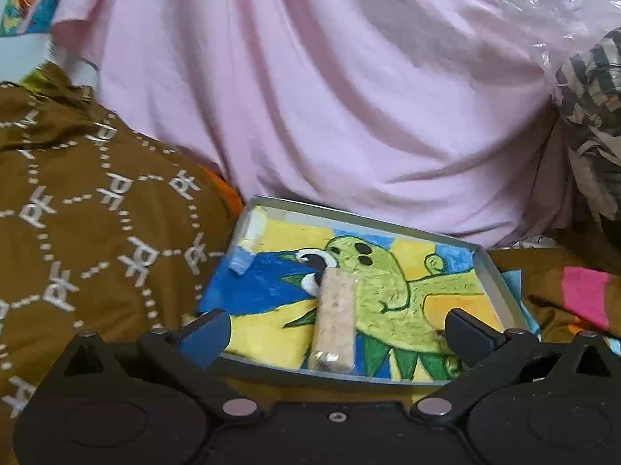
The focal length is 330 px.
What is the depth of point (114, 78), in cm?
33.1
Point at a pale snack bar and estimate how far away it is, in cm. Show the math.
Pixel: (334, 321)
Endpoints: (316, 317), (355, 323)
Size in the image = sqrt((355 - 316)^2 + (323 - 317)^2) = 39 px
Physical size ≈ 3.7 cm
Distance from the camera = focal length * physical size / size in the image = 330 * 3.7 / 39 = 31.3 cm
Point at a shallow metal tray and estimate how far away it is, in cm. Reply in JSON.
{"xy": [499, 281], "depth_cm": 42.7}
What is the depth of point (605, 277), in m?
0.374
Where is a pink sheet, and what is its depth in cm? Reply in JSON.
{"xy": [334, 81], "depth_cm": 43.4}
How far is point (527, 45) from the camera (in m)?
0.444
